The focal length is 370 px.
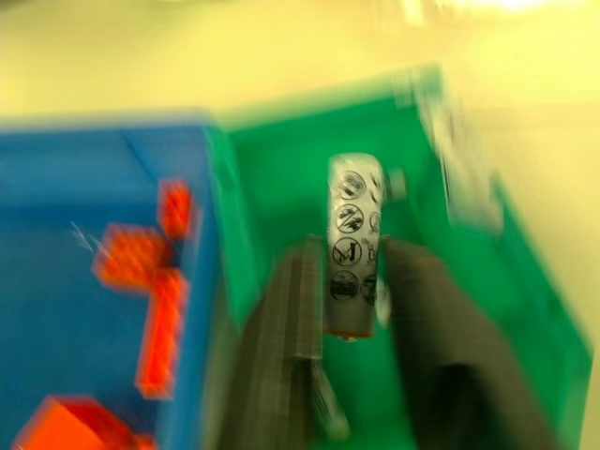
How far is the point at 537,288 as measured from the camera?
0.135 m

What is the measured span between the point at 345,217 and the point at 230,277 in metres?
0.075

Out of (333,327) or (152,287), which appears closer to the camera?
(333,327)

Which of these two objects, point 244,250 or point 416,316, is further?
point 244,250

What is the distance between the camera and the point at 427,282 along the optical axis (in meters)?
0.070

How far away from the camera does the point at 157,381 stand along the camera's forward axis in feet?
0.575

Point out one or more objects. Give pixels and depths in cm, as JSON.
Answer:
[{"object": "silver battery", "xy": [353, 246], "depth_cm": 10.0}]

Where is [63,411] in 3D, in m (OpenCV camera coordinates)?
(-0.104, 0.083, 0.163)

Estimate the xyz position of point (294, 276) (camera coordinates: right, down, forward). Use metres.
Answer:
(0.000, 0.011, 0.077)

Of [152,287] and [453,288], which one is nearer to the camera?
[453,288]

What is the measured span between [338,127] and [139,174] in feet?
0.417

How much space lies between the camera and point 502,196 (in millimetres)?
153

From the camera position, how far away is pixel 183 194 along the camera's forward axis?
0.230 metres

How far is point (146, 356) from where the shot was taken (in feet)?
0.597

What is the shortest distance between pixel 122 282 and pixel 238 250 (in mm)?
96

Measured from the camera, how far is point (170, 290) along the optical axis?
0.668ft

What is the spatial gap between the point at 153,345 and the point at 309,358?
5.87 inches

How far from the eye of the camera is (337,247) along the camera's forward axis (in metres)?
0.100
